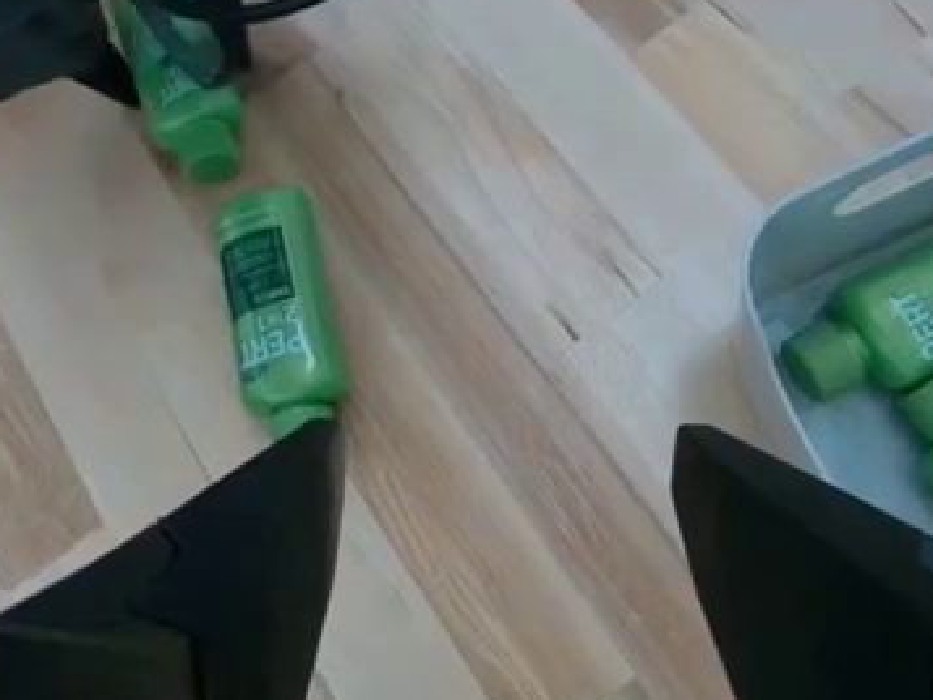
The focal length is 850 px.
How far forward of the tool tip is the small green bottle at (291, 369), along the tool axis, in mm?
170 millimetres from the fingertips.

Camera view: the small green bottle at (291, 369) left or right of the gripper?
From what I can see, left.

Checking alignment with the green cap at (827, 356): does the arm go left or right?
The green cap at (827, 356)? right.

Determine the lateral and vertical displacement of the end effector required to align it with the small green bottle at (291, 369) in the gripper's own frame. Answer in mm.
Shift 59 millimetres left and 64 millimetres down.

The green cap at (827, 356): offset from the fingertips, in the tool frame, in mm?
The gripper should go 110 millimetres right, 48 millimetres down and 145 millimetres forward.

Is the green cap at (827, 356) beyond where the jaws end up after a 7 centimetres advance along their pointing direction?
yep

